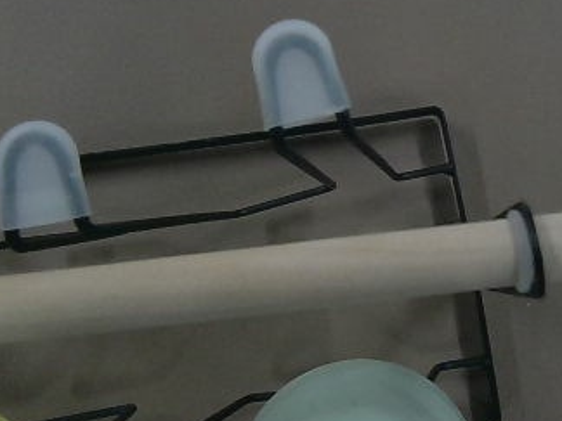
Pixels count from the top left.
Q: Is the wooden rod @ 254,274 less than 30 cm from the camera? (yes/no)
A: Yes.
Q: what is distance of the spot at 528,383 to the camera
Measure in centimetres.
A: 32.7 cm.
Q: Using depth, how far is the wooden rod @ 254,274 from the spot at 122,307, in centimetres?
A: 2.7 cm.
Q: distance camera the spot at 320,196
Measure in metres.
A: 0.345 m.
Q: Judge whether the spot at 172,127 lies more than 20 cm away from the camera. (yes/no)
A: Yes.
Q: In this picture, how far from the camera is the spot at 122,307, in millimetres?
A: 166 mm.
